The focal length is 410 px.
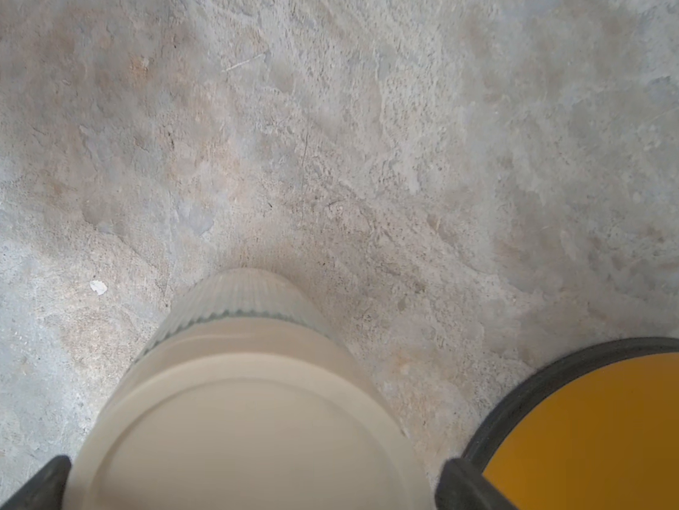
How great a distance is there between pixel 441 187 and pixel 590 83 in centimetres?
10.2

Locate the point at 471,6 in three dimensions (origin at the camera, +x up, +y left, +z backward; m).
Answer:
(0.129, -0.070, -0.242)

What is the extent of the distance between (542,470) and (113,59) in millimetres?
297

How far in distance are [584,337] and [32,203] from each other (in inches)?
12.69

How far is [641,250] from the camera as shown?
27.8 centimetres

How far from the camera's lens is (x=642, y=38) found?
0.876 ft

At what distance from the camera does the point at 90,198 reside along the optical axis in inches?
7.91

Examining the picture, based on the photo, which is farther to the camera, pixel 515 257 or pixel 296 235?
pixel 515 257

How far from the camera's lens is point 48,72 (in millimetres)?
190

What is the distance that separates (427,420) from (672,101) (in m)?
0.221

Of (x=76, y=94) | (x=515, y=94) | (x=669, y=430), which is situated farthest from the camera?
(x=515, y=94)

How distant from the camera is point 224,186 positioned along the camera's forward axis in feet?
0.714

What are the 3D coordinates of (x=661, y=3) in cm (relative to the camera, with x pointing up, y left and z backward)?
(13.4, -17.7, -26.8)

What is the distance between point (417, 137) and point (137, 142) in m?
0.156

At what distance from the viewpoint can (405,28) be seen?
234mm

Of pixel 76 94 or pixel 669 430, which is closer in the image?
pixel 76 94

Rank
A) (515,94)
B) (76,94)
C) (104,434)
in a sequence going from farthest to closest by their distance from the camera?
(515,94) > (76,94) > (104,434)

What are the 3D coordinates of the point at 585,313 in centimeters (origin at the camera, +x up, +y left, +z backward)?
(-3.1, -13.8, -27.3)

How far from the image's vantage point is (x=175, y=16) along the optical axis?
0.204 metres

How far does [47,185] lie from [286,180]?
131 millimetres

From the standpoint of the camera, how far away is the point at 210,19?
209 millimetres

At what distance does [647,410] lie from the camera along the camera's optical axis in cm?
23.5

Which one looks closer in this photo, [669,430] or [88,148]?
[88,148]
